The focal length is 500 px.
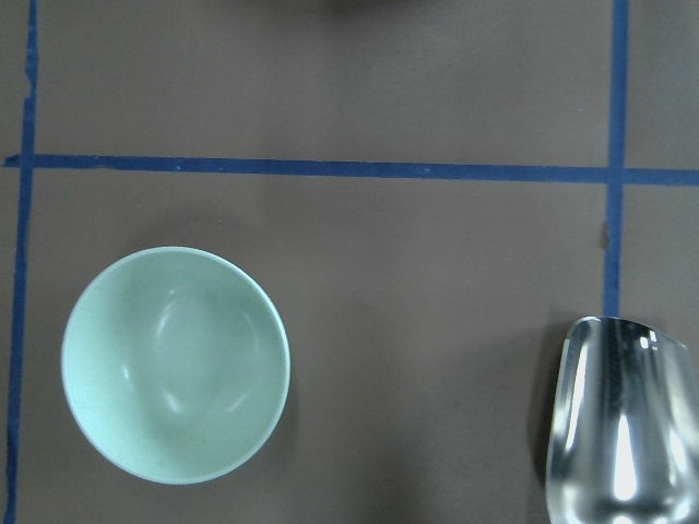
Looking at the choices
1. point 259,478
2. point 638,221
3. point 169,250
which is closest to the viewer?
point 169,250

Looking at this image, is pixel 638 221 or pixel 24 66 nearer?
pixel 638 221

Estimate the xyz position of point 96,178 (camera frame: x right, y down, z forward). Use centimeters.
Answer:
(-17.8, -5.7, 35.4)

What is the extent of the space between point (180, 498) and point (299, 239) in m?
0.20

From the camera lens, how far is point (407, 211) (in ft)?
1.09

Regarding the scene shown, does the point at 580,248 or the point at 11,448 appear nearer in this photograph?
the point at 580,248

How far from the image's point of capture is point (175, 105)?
1.143 feet

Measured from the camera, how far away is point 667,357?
30.3 cm

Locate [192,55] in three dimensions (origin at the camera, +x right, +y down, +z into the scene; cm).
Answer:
(-10.9, -14.1, 34.7)

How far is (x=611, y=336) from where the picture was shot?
0.31 m

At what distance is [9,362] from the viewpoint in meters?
0.36

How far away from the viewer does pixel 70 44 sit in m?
0.36

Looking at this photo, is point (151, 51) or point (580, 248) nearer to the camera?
point (580, 248)

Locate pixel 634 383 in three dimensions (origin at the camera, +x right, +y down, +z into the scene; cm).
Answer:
(16.7, 7.3, 29.8)

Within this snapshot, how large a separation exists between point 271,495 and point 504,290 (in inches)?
8.10

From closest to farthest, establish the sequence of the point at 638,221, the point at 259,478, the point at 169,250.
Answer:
the point at 169,250 → the point at 638,221 → the point at 259,478

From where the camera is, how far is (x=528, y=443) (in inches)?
12.69

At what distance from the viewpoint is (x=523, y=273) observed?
32.4 centimetres

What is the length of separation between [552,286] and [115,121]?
1.036 ft

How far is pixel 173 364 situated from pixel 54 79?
219 mm

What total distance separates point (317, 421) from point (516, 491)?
0.443 feet

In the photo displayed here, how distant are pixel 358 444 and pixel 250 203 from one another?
177 millimetres

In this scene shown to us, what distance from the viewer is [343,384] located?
33.5 cm
